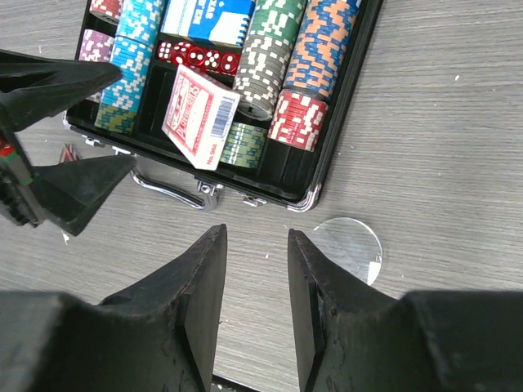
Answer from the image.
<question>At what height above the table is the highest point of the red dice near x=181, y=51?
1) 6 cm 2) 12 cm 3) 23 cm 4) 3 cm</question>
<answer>4</answer>
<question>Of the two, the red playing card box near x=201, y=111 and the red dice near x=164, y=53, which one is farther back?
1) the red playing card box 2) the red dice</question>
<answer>2</answer>
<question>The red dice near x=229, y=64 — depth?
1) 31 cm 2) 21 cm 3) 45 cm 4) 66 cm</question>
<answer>1</answer>
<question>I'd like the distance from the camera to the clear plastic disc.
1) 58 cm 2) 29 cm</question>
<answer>2</answer>
